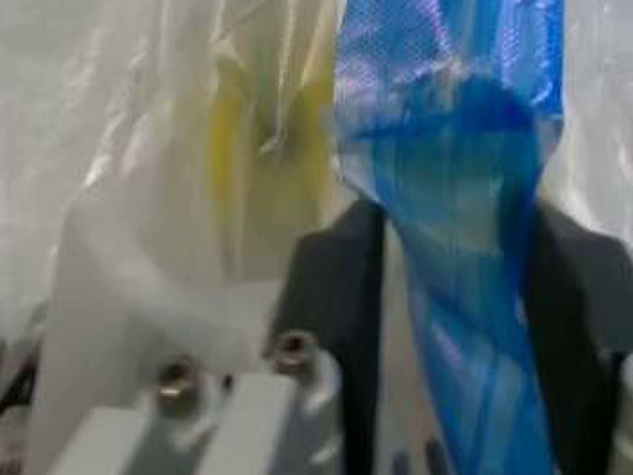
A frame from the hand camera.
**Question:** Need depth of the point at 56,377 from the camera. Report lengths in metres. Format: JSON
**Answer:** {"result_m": 0.169}

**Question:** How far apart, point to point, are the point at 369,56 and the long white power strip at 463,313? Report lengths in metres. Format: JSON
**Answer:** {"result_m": null}

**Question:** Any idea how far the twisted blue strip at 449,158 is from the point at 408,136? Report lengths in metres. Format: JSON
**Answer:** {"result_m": 0.009}

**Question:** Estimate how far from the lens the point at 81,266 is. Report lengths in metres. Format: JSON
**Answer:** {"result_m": 0.166}

